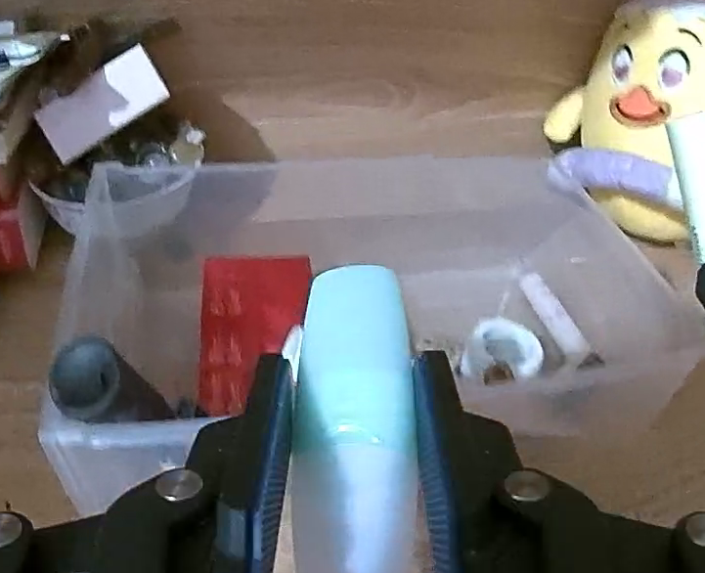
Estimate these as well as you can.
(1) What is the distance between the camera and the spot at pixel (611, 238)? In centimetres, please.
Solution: 28.5
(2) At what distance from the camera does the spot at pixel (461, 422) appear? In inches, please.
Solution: 3.8
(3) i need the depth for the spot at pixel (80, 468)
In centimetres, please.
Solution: 17.3
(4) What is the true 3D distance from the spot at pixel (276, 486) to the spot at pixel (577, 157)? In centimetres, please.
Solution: 35.7
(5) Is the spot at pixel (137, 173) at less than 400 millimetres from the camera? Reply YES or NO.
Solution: YES
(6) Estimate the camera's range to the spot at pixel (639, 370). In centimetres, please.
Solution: 21.3
